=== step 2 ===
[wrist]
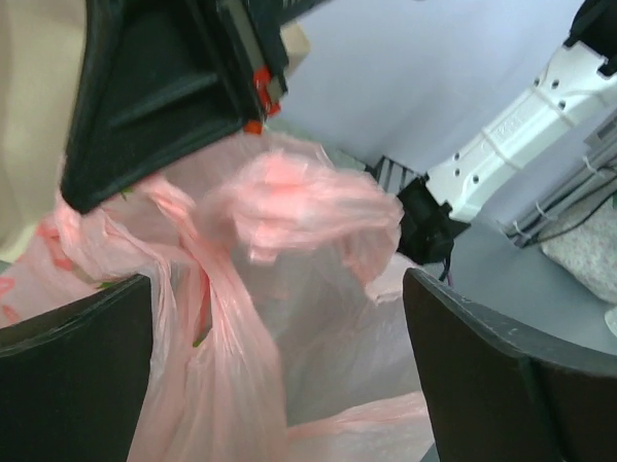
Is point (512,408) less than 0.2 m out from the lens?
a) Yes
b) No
a

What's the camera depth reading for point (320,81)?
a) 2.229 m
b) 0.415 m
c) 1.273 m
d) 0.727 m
d

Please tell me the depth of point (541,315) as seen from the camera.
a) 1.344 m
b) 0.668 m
b

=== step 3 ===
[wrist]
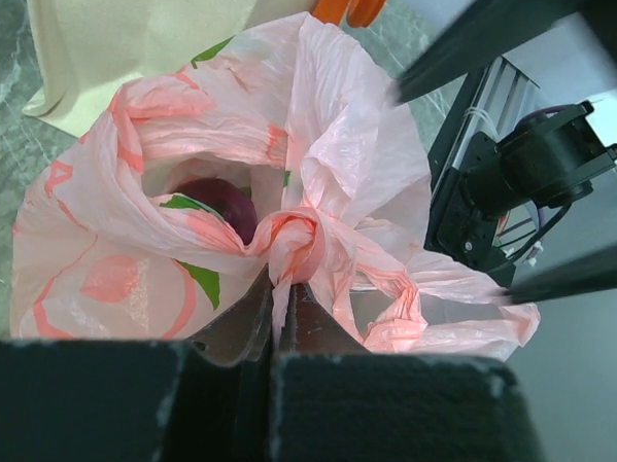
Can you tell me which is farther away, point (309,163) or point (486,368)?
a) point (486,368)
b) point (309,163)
b

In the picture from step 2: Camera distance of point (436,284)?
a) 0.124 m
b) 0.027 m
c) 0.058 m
a

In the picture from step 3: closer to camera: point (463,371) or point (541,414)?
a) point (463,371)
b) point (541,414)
a

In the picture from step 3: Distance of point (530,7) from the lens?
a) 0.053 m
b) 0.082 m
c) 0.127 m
c

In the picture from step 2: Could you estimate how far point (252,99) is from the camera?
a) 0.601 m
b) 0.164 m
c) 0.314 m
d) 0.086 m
b

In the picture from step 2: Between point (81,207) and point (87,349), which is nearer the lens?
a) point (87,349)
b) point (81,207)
a

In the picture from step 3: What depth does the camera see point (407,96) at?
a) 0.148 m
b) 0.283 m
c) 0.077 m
a

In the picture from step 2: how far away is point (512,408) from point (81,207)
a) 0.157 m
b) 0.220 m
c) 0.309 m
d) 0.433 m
a

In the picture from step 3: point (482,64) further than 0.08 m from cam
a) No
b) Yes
b

